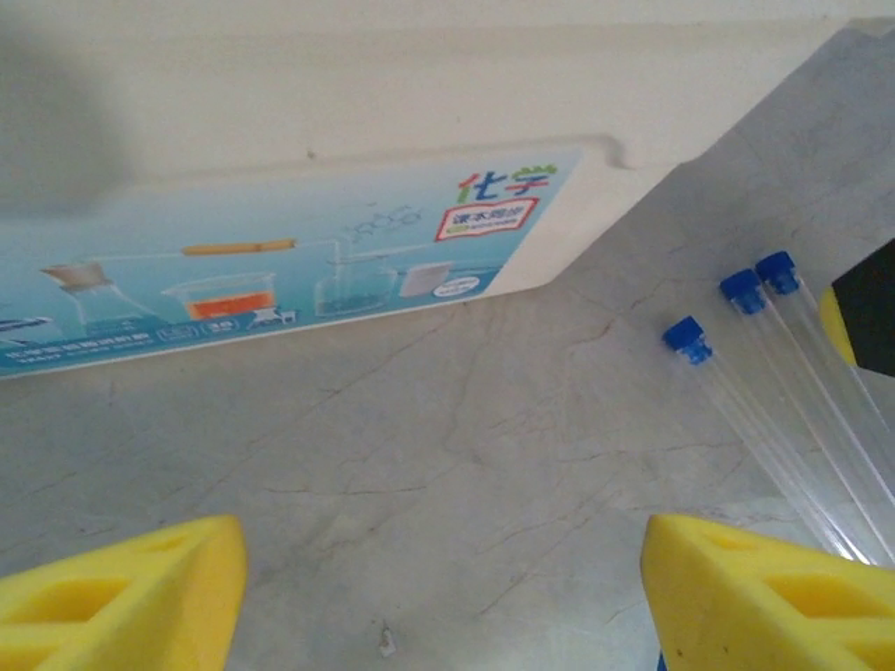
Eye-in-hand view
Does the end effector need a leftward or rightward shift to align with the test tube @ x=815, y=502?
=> Right.
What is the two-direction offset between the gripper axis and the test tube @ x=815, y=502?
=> Right: 16.7 cm and down: 10.0 cm.
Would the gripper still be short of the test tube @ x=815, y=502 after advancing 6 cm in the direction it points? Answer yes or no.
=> Yes.
